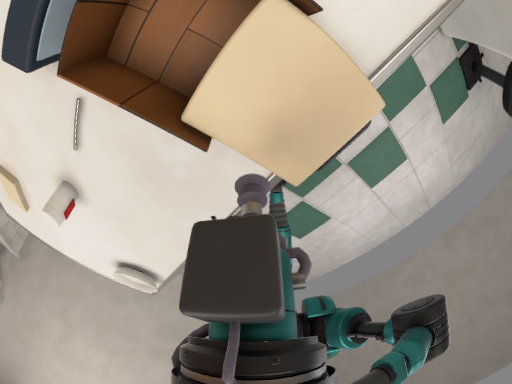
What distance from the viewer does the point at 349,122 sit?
14.5 cm

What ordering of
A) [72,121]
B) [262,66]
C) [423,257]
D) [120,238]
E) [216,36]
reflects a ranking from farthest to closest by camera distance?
[423,257], [120,238], [72,121], [216,36], [262,66]

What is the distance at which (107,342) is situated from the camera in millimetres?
1352

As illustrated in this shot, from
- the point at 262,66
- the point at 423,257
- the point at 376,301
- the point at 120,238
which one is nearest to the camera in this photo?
the point at 262,66

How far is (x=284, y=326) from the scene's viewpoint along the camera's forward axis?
0.203ft

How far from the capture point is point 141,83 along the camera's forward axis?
14.9 centimetres

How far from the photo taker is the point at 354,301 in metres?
3.336

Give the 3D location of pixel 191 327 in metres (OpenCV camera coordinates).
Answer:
(-0.937, 1.968, 2.218)

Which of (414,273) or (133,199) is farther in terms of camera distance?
(414,273)

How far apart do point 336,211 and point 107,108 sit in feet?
5.886

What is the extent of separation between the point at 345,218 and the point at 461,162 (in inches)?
62.38

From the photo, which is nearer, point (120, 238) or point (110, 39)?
point (110, 39)

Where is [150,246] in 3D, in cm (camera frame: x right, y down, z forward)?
(-27.0, 13.9, 43.0)

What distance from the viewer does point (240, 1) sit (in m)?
0.119

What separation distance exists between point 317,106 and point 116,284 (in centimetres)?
296.2

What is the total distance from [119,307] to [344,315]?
2756 millimetres

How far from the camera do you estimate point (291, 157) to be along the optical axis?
0.560 feet

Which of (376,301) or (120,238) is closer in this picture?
(120,238)

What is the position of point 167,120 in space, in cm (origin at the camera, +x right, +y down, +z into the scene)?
(-7.4, -5.9, 14.2)

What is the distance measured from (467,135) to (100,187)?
8.349 ft

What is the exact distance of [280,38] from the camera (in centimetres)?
10.1

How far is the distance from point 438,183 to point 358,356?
3.581 m

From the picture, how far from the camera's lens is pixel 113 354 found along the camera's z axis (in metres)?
1.294
